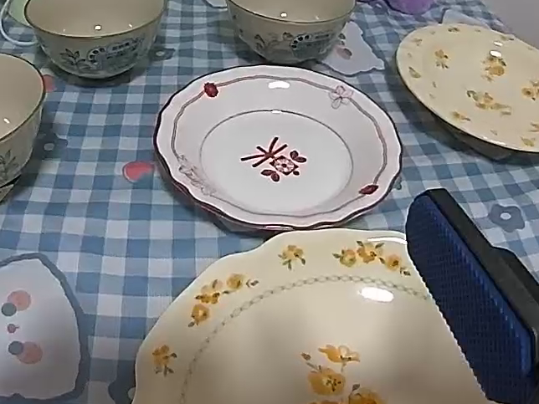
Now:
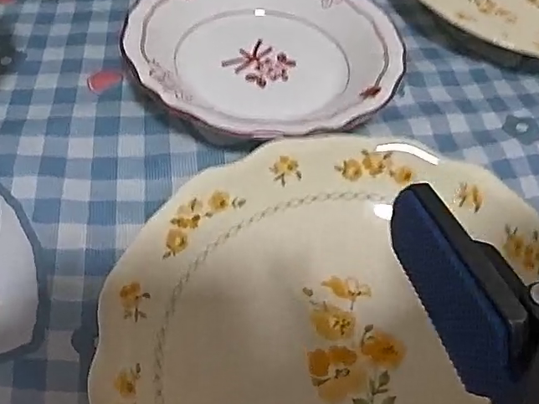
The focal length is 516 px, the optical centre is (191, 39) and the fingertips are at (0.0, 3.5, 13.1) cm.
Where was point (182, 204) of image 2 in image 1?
[205, 284]
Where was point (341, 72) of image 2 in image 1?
[345, 169]
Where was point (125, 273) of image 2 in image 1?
[157, 339]
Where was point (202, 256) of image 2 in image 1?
[220, 325]
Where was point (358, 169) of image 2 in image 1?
[353, 257]
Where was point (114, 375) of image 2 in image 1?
out of view
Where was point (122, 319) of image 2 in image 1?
[154, 374]
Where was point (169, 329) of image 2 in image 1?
[190, 382]
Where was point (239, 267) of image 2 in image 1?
[251, 335]
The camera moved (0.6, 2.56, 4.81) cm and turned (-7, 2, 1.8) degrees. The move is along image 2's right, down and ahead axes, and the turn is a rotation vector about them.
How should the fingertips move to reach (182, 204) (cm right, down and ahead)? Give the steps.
Match in image 1: (205, 284)
Lens distortion: too large to triangulate
Depth by eye ≈ 21.5 cm
Right of the camera ≈ -0.4 cm
Down from the camera ≈ 7.1 cm
From the fingertips = (right, down, depth) - fingertips = (-0.4, 7.1, 21.5) - (0.0, 3.5, 13.1) = (-0.4, 3.6, 8.4) cm
If I closed now, would that point be between the fingertips? no
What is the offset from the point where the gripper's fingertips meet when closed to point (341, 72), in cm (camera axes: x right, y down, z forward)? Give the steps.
Match in image 1: (345, 169)
Lens distortion: too large to triangulate
Depth by eye ≈ 32.6 cm
Right of the camera ≈ 9.7 cm
Down from the camera ≈ 2.2 cm
From the fingertips = (right, down, depth) - fingertips = (9.7, 2.2, 32.6) - (0.0, 3.5, 13.1) = (9.7, -1.3, 19.5) cm
If I closed now, would that point be between the fingertips? no
